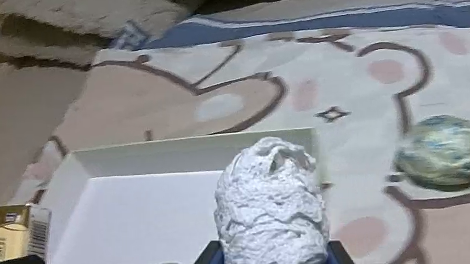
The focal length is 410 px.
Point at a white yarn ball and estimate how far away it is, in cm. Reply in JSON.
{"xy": [269, 224], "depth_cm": 13.0}
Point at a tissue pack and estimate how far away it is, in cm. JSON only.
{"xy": [6, 224], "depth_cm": 21.7}
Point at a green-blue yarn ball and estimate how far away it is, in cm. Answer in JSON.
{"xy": [444, 161], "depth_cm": 34.9}
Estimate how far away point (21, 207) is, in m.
0.223
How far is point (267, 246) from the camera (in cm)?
12.5
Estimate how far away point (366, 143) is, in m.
0.418
